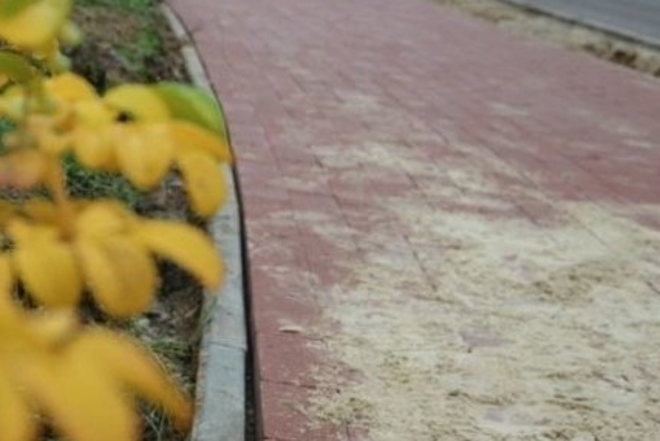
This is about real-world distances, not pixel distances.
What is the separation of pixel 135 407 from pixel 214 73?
6050 mm

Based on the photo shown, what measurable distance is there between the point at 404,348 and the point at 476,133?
151 inches

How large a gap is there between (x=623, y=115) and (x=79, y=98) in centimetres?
816

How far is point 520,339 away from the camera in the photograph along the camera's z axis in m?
4.29

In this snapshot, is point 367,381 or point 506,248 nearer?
point 367,381

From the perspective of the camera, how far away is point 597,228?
5776 mm

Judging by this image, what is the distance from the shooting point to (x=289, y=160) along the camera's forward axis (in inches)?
265

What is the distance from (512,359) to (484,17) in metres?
12.4

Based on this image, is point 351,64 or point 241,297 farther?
point 351,64

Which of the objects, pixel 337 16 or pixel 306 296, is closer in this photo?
pixel 306 296

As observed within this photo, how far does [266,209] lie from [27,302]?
235cm

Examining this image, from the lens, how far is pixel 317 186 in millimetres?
6206

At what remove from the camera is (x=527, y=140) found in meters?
7.77

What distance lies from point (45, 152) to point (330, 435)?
8.23 feet

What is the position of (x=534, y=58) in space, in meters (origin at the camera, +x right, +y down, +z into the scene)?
(1.75, -1.39, 11.77)

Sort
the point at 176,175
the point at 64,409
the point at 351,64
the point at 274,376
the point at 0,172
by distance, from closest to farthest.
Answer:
1. the point at 64,409
2. the point at 0,172
3. the point at 274,376
4. the point at 176,175
5. the point at 351,64

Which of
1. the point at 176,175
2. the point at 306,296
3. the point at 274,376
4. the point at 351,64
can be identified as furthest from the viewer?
the point at 351,64

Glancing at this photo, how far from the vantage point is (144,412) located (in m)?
3.65

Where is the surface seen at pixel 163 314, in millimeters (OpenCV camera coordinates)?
(-575, 325, 4681)

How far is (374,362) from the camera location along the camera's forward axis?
13.1 feet

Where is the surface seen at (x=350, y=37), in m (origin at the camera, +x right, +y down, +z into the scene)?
(0.18, -1.65, 12.35)

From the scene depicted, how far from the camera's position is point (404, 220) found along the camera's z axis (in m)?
5.68

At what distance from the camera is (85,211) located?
3.49ft
